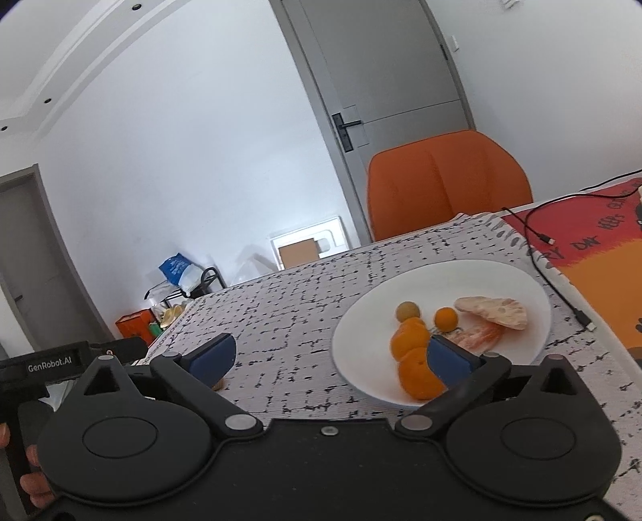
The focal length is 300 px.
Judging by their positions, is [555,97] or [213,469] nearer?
[213,469]

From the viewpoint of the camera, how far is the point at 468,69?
48.32 inches

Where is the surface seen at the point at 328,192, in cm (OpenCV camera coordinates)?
(-0.8, -42.7, 174.8)

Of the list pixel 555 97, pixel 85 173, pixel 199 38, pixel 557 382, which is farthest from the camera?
pixel 85 173

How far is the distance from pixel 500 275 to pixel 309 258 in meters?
1.597

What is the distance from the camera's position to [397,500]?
0.118 feet

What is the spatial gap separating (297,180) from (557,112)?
142.6cm

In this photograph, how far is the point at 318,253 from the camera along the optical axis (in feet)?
6.085

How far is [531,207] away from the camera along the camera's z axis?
1.584 feet

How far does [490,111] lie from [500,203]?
87.4 centimetres

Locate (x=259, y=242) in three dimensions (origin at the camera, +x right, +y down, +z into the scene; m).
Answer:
(-0.462, -0.147, 1.919)

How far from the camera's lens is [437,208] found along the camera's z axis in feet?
2.548

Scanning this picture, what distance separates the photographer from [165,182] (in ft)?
5.932

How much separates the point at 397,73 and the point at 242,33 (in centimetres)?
98.0

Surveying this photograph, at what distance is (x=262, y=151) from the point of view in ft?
5.541

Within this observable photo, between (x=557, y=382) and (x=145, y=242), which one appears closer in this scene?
(x=557, y=382)

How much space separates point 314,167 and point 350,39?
2.717ft

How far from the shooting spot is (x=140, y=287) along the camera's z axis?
7.055 feet

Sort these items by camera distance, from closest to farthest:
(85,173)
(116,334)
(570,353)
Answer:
(570,353)
(85,173)
(116,334)

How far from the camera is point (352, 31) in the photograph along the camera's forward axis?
134.1cm

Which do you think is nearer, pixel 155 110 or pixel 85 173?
pixel 155 110

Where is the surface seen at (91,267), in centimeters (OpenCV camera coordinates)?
(-222.5, 2.9, 214.3)

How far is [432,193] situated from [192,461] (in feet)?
2.726
